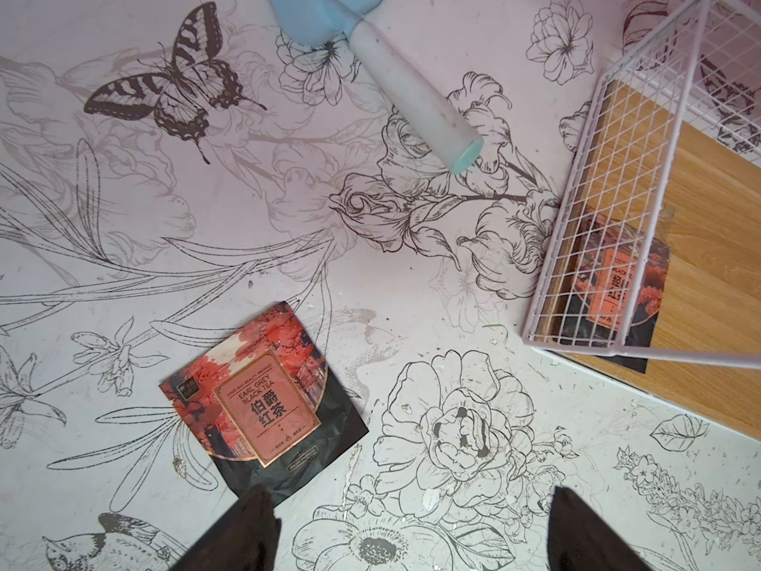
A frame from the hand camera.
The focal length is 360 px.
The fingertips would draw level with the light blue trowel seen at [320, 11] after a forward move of 8.3 inches.
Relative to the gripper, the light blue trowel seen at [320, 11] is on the left.
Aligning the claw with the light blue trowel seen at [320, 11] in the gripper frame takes 2.2 inches to the left and 5.3 inches up.
